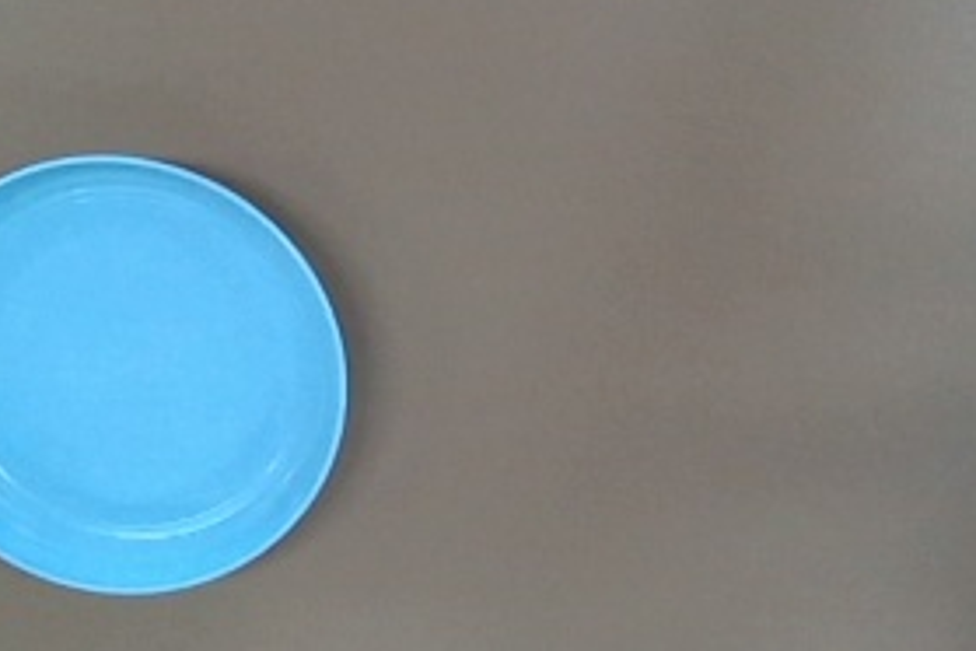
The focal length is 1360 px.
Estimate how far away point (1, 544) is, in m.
0.602
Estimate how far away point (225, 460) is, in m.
0.607
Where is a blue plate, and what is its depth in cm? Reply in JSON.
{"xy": [117, 348], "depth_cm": 59.8}
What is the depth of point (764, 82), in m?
0.578
